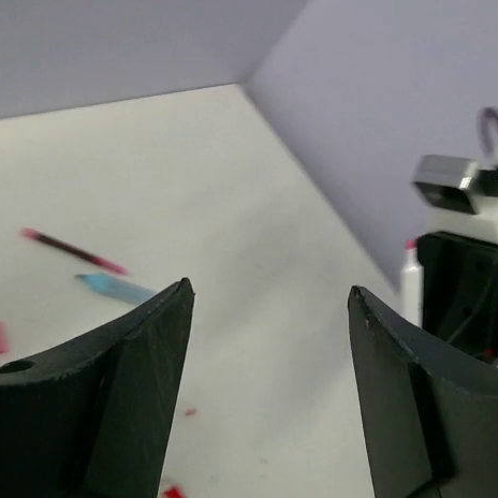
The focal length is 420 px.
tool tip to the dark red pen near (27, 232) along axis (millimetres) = 212
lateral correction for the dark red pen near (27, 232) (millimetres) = left by 279
